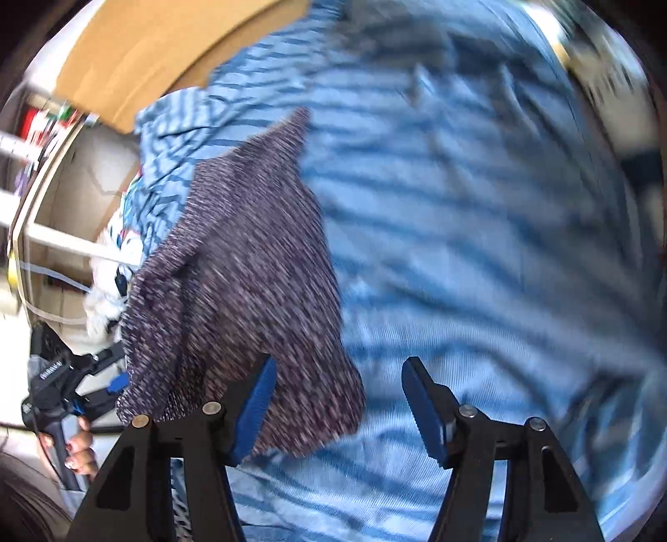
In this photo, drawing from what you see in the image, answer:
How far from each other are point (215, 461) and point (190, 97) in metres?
0.593

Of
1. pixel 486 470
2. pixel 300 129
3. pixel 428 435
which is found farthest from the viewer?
pixel 300 129

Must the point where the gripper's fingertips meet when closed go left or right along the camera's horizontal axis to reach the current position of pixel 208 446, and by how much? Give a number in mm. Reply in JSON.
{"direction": "left", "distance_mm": 38}

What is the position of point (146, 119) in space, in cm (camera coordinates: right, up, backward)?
(-44.5, 40.4, -38.1)

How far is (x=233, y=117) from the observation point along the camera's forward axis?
0.348 m

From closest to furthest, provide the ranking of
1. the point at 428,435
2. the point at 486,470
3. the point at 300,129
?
the point at 486,470, the point at 428,435, the point at 300,129

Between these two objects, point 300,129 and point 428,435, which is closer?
point 428,435

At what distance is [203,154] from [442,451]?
0.485 metres

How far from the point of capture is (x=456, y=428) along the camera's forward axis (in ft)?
0.212

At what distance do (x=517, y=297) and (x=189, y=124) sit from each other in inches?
22.45

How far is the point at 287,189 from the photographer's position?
0.271m

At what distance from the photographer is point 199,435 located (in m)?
0.062

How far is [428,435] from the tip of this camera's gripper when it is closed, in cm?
6.7

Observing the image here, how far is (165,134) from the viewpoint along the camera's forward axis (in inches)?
14.75

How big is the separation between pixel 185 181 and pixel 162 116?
221mm

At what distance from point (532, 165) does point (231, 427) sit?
0.293 meters

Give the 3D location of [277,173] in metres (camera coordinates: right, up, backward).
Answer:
(-0.068, 0.138, -0.279)

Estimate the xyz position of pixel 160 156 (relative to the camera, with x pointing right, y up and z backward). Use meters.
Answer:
(-0.357, 0.274, -0.385)

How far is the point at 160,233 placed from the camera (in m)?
0.381

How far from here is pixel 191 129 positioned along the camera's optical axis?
0.366 meters

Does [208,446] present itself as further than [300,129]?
No

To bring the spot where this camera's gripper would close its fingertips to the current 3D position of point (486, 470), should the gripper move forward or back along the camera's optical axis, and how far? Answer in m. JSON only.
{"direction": "back", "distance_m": 0.085}

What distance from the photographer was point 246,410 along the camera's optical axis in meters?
0.076

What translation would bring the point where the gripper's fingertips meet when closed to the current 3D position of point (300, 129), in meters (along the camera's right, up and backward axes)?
(-0.045, 0.248, -0.162)

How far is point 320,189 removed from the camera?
0.264 meters

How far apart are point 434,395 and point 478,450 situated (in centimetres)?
2.9
